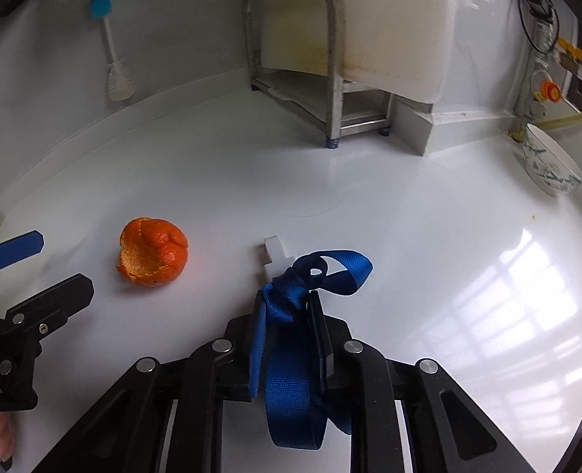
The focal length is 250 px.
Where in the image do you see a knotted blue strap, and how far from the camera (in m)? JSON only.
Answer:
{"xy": [291, 354], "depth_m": 0.090}

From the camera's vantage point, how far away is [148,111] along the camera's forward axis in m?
0.286

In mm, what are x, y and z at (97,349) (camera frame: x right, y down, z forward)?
(-125, 72, 109)

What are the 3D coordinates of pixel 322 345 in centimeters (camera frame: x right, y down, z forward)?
(1.1, 3.8, 8.0)

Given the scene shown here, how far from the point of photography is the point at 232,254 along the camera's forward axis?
15.2 cm

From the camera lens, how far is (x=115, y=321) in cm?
12.2

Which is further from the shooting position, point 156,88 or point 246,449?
point 156,88

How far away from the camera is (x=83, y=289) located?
89mm

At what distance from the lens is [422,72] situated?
10.9 centimetres

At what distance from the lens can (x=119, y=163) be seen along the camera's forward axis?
236 millimetres

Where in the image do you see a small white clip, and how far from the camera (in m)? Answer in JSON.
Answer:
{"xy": [275, 255], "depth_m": 0.142}

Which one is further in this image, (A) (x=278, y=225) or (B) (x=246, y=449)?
(A) (x=278, y=225)

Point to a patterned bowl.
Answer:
(549, 166)

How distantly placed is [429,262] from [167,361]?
6.73 inches

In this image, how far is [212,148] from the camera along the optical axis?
0.231 metres

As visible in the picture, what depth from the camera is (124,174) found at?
0.717 ft

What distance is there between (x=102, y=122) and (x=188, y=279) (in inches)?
12.48

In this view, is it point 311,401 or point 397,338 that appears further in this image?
point 397,338

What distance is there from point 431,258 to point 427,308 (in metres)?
0.037

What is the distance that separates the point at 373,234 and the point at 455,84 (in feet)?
0.644
